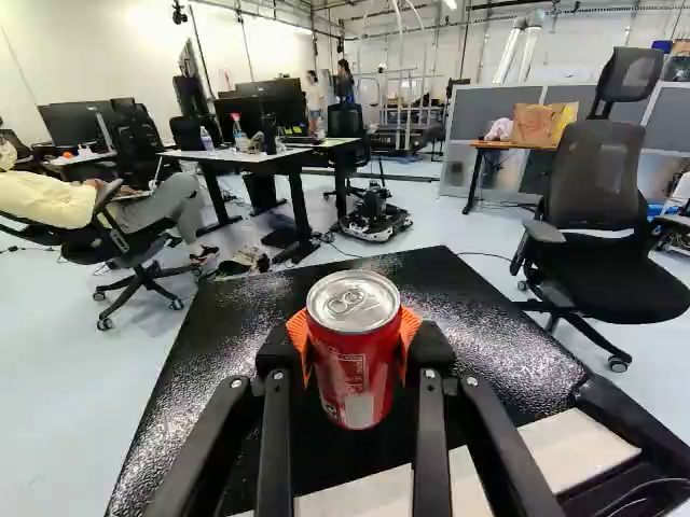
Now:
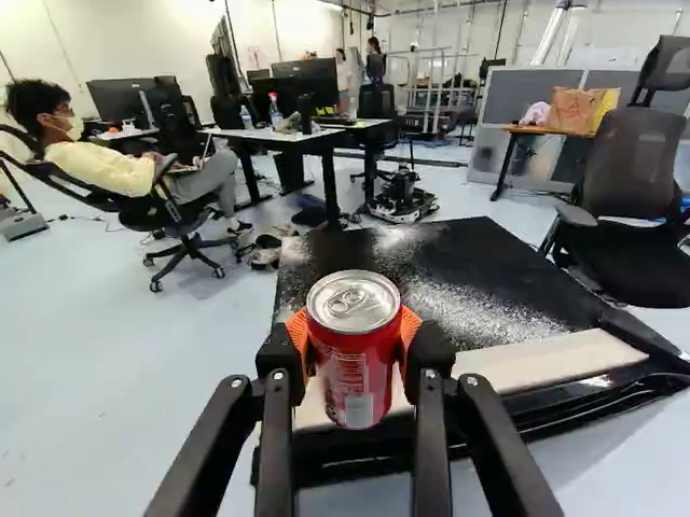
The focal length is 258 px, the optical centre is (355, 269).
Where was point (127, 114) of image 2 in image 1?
[84, 138]
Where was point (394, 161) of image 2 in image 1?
[367, 177]
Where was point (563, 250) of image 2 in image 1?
[534, 265]
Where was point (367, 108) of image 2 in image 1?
[336, 127]
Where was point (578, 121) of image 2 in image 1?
[540, 135]
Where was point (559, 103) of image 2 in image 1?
[520, 119]
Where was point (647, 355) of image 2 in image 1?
[639, 450]
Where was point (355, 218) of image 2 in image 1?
[327, 237]
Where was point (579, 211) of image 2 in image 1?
[546, 227]
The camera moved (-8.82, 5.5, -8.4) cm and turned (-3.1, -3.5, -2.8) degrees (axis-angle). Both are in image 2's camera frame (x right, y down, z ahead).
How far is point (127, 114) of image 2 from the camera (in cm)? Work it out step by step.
Same point in image 1: (84, 138)
Lens distortion: too large to triangulate
Depth by eye ~ 251.9 cm
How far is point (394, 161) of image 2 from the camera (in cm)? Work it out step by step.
Same point in image 1: (367, 177)
Lens distortion: small
Corrected for the turn = (367, 177) rotated by (3.1, 3.5, 2.8) degrees = (388, 162)
Disparity in x = 388 - 394 = -6 px, too small to triangulate
Depth by eye ~ 415.5 cm
